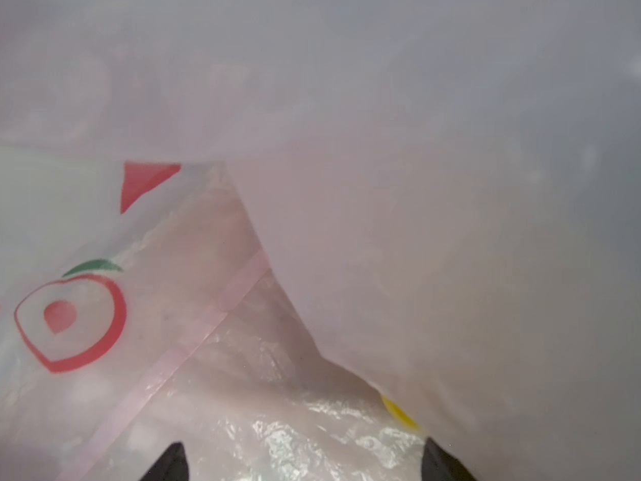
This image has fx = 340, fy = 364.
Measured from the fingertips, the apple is 0.141 m away.
